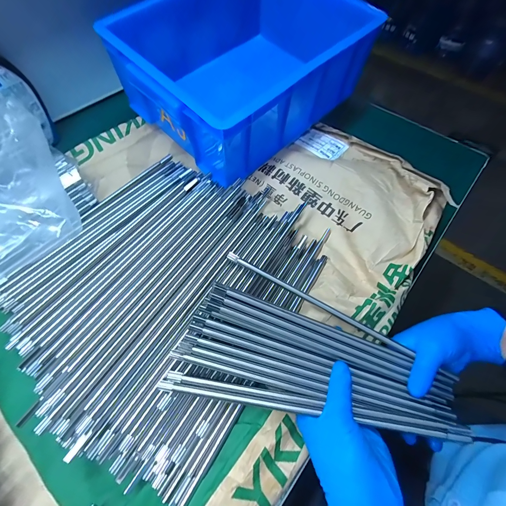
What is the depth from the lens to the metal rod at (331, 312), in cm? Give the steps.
Opposite edges: (227, 254), (415, 357)
True span parallel to the image plane ~ 23.3 cm
Span in the image = sqrt((415 - 227)**2 + (357 - 254)**2) = 214 px
Focal length ~ 280 px
Distance from the camera = focal length * true span / span in the image = 280 * 23.3 / 214 = 30.5 cm
